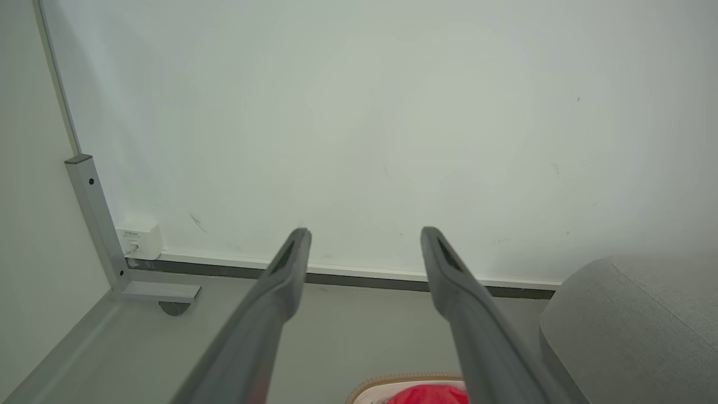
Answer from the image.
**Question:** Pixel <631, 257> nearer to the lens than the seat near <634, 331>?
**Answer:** No

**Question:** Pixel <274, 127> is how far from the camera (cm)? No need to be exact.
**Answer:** About 61 cm

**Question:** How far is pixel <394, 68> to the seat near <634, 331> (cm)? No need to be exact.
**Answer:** About 65 cm

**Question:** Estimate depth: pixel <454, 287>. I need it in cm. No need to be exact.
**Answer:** About 8 cm

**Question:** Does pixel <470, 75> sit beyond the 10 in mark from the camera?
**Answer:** Yes

